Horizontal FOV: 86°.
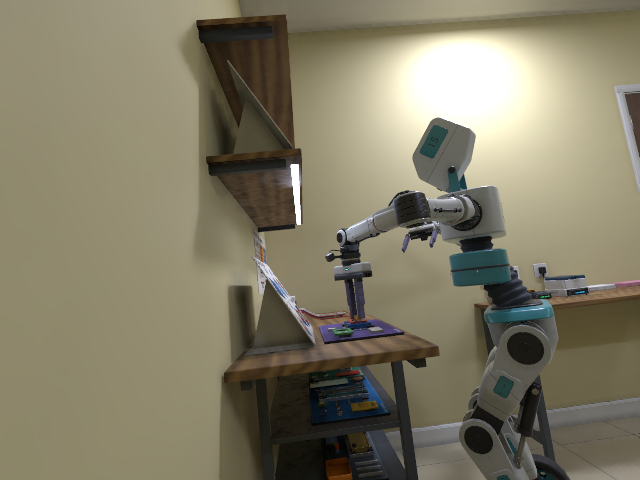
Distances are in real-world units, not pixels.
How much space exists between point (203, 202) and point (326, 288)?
1.36 metres

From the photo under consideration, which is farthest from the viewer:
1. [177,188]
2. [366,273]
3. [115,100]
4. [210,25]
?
[366,273]

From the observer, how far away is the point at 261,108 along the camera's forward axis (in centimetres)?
89.0

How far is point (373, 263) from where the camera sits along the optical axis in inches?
81.37

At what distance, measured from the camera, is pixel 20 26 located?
0.27 meters

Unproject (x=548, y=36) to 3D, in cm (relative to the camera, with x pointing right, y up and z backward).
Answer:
(154.5, 137.6, -232.7)

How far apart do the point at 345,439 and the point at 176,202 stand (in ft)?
3.92

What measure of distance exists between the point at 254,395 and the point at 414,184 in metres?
1.55

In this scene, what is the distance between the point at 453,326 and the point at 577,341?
759 mm

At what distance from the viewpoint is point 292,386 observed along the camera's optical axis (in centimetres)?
150.3

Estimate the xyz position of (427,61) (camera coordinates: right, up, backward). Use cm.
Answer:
(70.6, 117.2, -226.0)

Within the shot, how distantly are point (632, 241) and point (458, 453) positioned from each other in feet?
5.58

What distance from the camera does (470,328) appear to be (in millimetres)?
2043

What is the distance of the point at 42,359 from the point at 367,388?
1244 millimetres

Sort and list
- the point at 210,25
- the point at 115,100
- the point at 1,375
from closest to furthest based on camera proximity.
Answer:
the point at 1,375, the point at 115,100, the point at 210,25

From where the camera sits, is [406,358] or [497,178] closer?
[406,358]

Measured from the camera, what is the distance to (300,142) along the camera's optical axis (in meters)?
2.15

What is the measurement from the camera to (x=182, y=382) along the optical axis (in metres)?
0.53

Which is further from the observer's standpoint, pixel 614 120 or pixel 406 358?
pixel 614 120

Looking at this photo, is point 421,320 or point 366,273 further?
point 421,320

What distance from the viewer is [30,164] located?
26.7 centimetres

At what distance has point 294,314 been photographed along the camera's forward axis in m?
0.96

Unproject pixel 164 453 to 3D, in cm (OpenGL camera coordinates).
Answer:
(-20.1, -27.6, -44.5)
